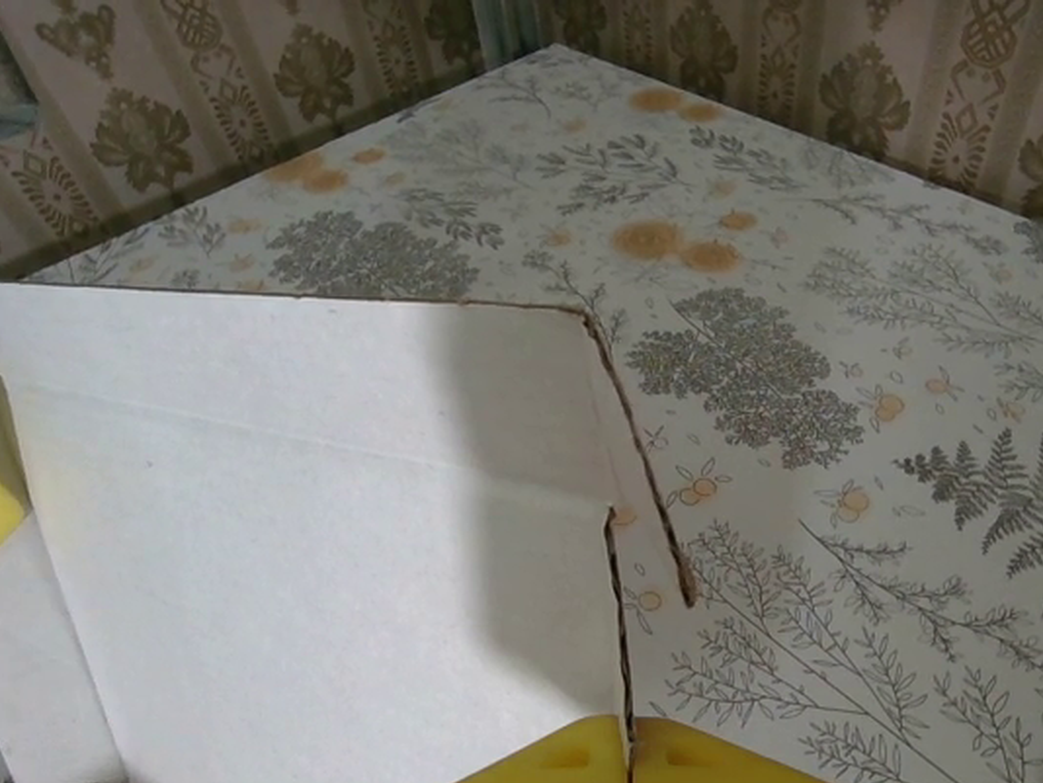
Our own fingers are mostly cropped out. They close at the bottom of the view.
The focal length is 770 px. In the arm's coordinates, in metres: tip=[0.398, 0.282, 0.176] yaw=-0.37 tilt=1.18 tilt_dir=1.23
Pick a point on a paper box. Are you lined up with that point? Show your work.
Paper box: pixel (325, 512)
Where the gripper would land if lowered vertically: below the image
Offset right in the image ≈ -0.051 m
Offset up in the image ≈ 0.045 m
Image right, in the arm's axes = (cos(yaw), sin(yaw)) = (cos(-0.37), sin(-0.37)) = (0.932, -0.362)
Image up, in the arm's axes = (-sin(yaw), cos(yaw)) = (0.362, 0.932)
Move = offset right · image right + offset up · image up = -0.051 · (0.932, -0.362) + 0.045 · (0.362, 0.932) = (-0.031, 0.060) m
Goal = tip + move = (0.398, 0.282) + (-0.031, 0.060) = (0.367, 0.342) m
Distance to move = √((-0.031)² + 0.060²) = 0.068 m
Lined up (within 0.02 m)? 0.068 ≥ 0.02, so no
